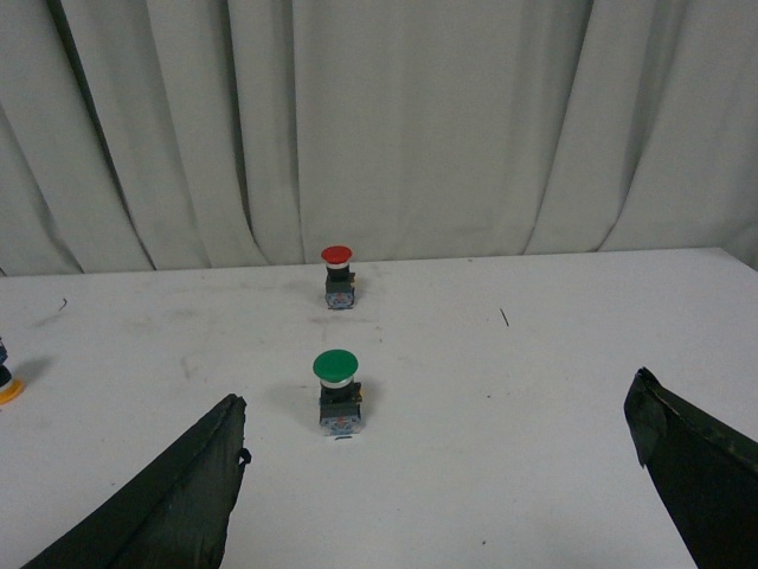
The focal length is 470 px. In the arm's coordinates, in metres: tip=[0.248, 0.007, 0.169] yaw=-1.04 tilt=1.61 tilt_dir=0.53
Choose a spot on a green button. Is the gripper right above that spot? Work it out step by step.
Green button: at (336, 392)
Where the gripper would land: below the picture
Offset right in the picture ~ -0.051 m
Offset up in the picture ~ 0.234 m
Picture right, in the arm's axes = (cos(yaw), sin(yaw)) = (cos(-1.04), sin(-1.04)) = (0.506, -0.862)
Picture up, in the arm's axes = (-sin(yaw), cos(yaw)) = (0.862, 0.506)
Move = offset right * picture right + offset up * picture up = -0.051 * (0.506, -0.862) + 0.234 * (0.862, 0.506) = (0.176, 0.162) m
Target = tip + move = (0.248, 0.007) + (0.176, 0.162) = (0.424, 0.169) m
Length of the move = sqrt(0.176**2 + 0.162**2) = 0.239 m
Lined up (within 0.02 m)? 0.239 >= 0.02, so no
